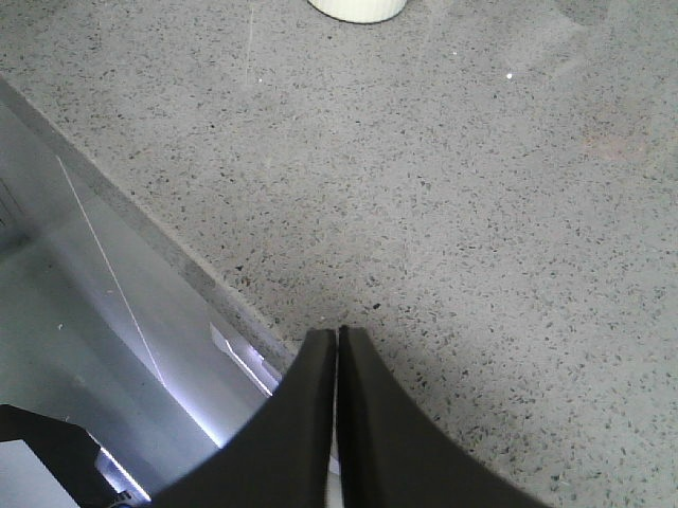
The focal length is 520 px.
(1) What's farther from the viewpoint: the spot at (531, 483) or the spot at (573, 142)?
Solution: the spot at (573, 142)
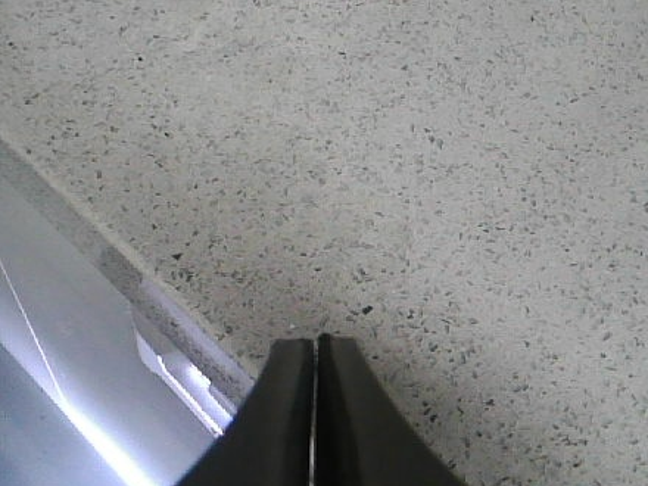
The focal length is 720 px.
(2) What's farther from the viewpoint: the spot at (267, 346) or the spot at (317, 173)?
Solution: the spot at (317, 173)
